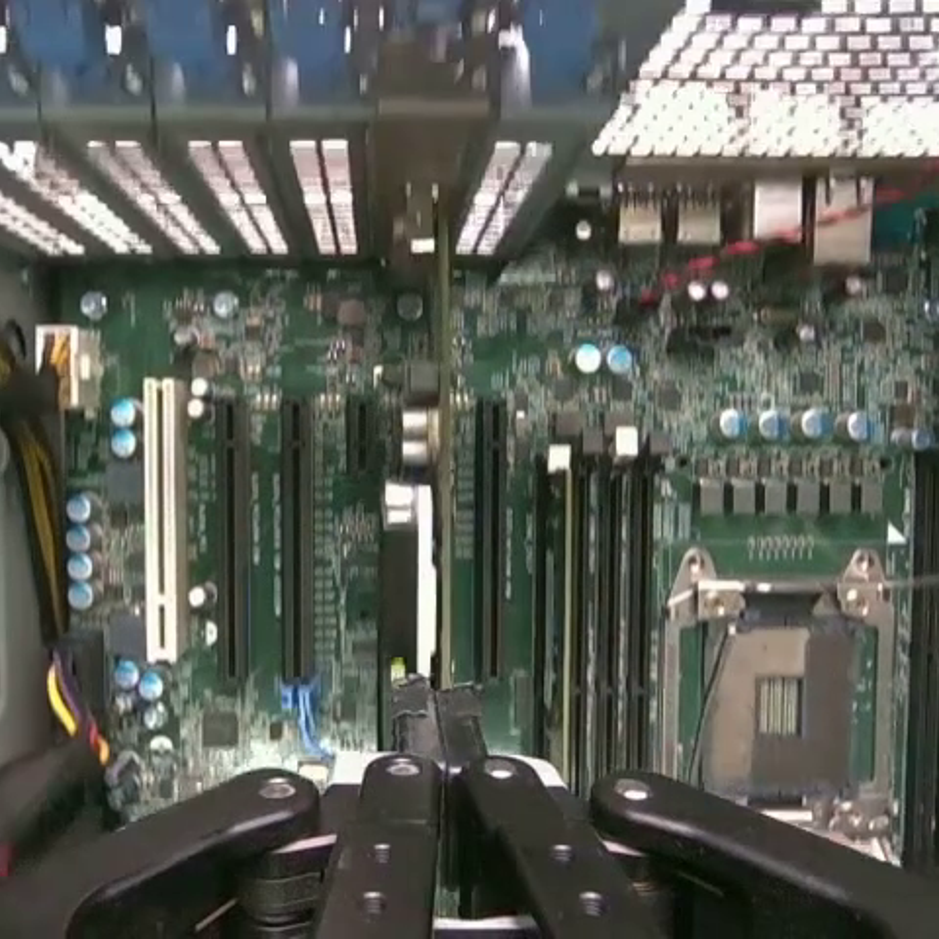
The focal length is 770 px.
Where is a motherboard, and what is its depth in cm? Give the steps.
Position in the image: (345, 435)
Endpoints: (72, 522), (917, 528)
Size in pixels = √((917 - 72)² + (528 - 522)²) = 845 px
True size ≈ 27.4 cm
Distance from the camera = focal length · true size / size in pixels = 770 · 27.4 / 845 = 25.0 cm
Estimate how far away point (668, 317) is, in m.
0.25
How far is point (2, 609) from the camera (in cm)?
22.1
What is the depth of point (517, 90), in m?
0.14
